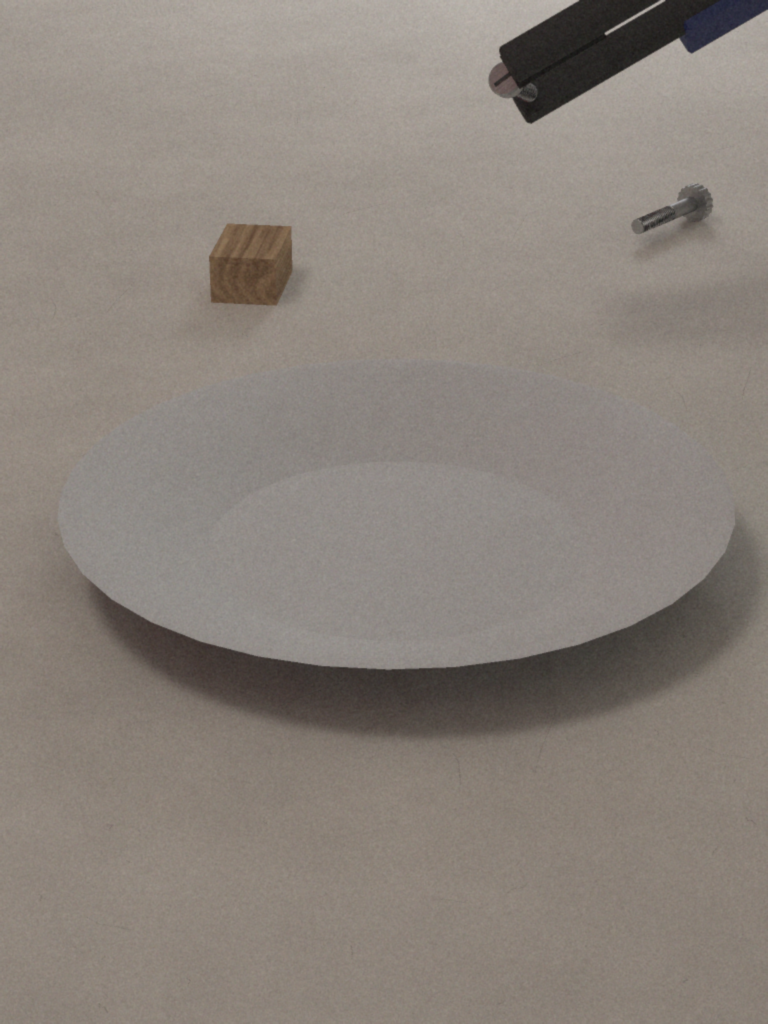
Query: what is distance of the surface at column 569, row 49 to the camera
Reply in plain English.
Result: The depth is 75.7 cm.
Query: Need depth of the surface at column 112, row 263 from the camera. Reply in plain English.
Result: Somewhere near 88.4 cm.
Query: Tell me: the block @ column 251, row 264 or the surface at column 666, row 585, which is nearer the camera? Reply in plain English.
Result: the surface at column 666, row 585
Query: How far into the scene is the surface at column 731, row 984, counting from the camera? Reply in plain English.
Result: Looks like 51.0 cm.
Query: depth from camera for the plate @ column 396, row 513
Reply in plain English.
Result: Somewhere near 69.6 cm.
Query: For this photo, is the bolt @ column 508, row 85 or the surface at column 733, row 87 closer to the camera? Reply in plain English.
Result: The bolt @ column 508, row 85 is in front.
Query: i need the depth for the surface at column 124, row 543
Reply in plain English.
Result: It's 65.9 cm away.
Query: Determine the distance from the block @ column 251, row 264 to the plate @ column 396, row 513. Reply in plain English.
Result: About 17.7 cm, straight-line.
